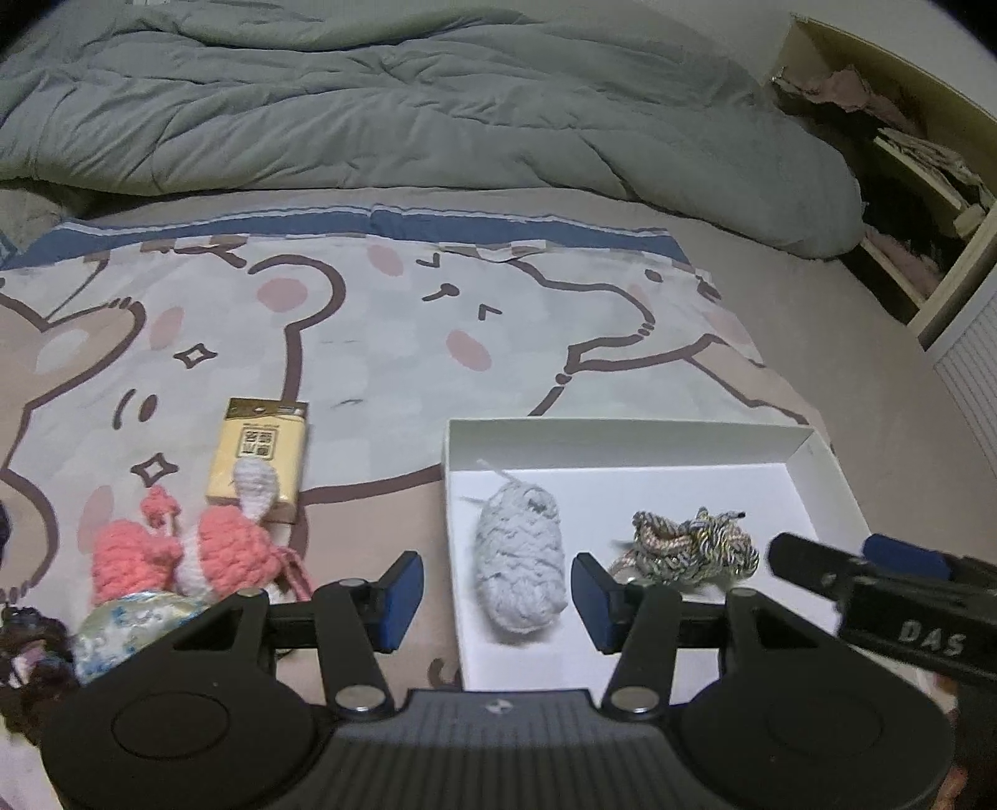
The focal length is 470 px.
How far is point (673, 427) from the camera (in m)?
0.30
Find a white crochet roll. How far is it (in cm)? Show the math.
Pixel: (517, 541)
Endpoints: (514, 479), (524, 634)
Size in pixels = sqrt((524 - 514)^2 + (634 - 479)^2) = 155 px
Real size: about 8.4 cm
Depth = focal length * real size / size in pixels = 470 * 8.4 / 155 = 25.5 cm
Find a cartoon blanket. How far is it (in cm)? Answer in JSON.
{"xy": [126, 347], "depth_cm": 27.9}
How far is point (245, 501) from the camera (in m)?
0.22
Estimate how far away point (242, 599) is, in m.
0.09
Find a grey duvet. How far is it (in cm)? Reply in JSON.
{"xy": [517, 122], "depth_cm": 54.4}
